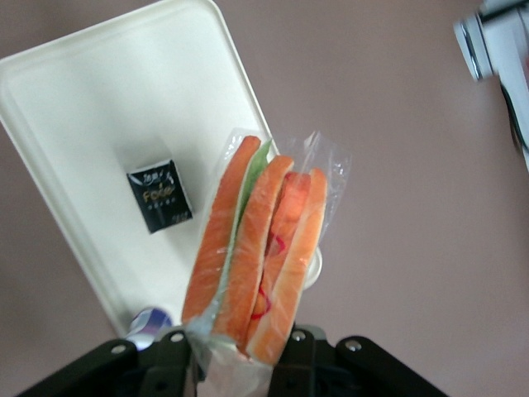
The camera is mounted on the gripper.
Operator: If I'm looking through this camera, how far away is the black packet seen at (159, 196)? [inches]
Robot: 14.1 in
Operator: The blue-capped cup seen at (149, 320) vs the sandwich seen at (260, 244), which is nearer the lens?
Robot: the sandwich
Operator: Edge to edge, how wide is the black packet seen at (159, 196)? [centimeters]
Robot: 5.2 cm
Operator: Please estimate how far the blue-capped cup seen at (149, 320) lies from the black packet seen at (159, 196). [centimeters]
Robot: 14.8 cm
